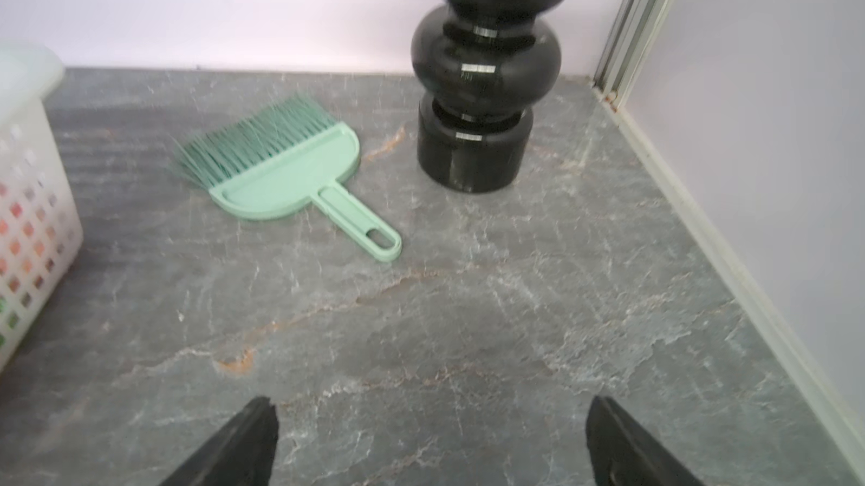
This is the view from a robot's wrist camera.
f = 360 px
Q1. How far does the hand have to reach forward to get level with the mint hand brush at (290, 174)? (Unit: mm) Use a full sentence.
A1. The fingertips would draw level with the mint hand brush at (290, 174) after a forward move of 205 millimeters.

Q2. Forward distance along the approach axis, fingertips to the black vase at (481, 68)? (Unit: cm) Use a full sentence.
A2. The fingertips would draw level with the black vase at (481, 68) after a forward move of 17.0 centimeters.

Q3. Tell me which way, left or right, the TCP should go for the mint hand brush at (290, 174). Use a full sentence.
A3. The lateral correction needed for the mint hand brush at (290, 174) is to the left.

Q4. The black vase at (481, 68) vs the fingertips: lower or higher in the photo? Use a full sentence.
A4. In the photo, the black vase at (481, 68) appears higher than the fingertips.

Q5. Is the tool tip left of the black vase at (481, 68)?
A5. Yes

